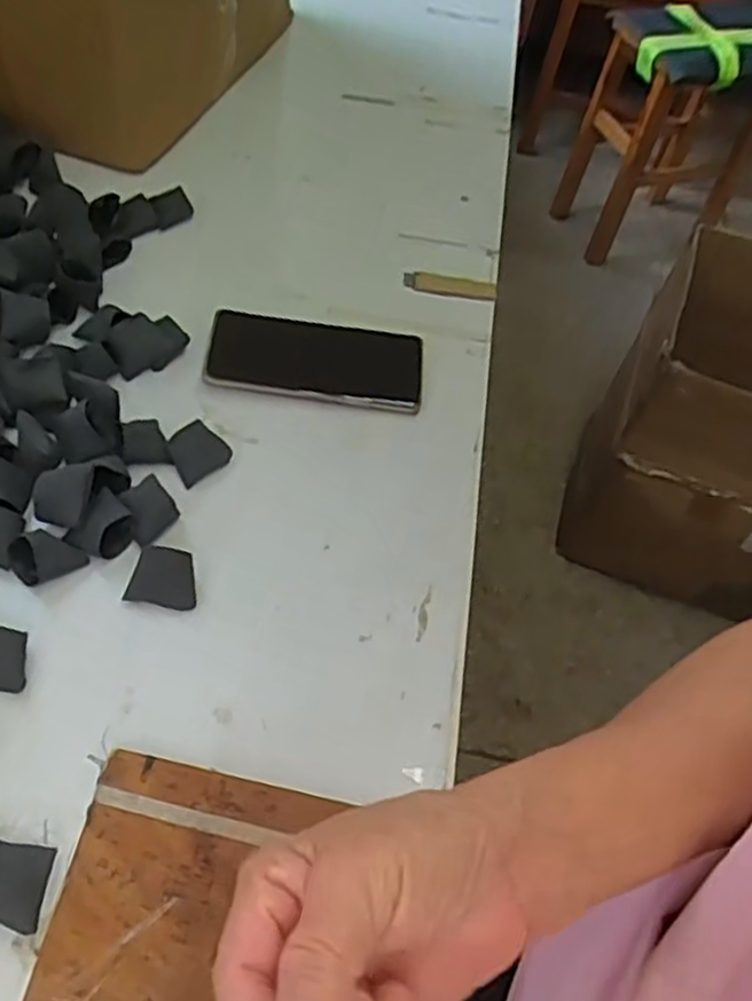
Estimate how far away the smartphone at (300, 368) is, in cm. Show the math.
Opposite edges: (208, 347), (422, 376)
Actual span across the view ≈ 16.3 cm
Span in pixels = sqrt((422 - 208)^2 + (376 - 347)^2) = 216 px
Focal length ≈ 810 px
Depth = focal length * actual span / span in pixels = 810 * 16.3 / 216 = 61.1 cm
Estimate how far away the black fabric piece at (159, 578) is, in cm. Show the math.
Opposite edges: (123, 594), (196, 594)
Actual span across the view ≈ 4.5 cm
Span in pixels = 196 - 123 = 73 px
Depth = focal length * actual span / span in pixels = 810 * 4.5 / 73 = 49.9 cm
